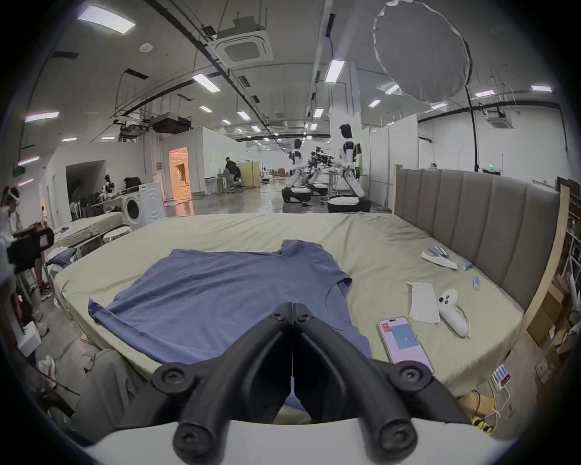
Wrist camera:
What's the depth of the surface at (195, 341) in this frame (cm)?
25.0

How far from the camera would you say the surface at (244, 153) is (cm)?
783.2

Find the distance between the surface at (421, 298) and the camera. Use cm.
32.6

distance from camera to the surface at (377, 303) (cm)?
35.0

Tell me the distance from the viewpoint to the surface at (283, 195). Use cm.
416.1

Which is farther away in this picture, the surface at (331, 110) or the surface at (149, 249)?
surface at (331, 110)

